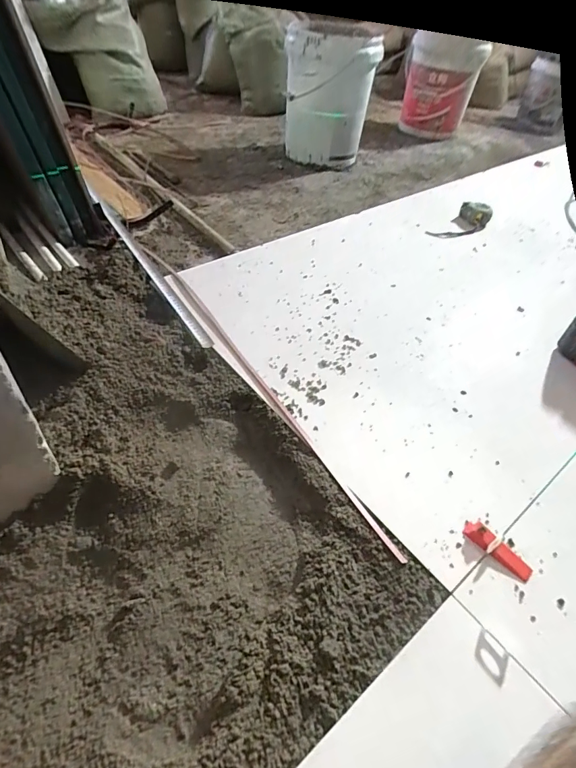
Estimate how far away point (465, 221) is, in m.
1.143
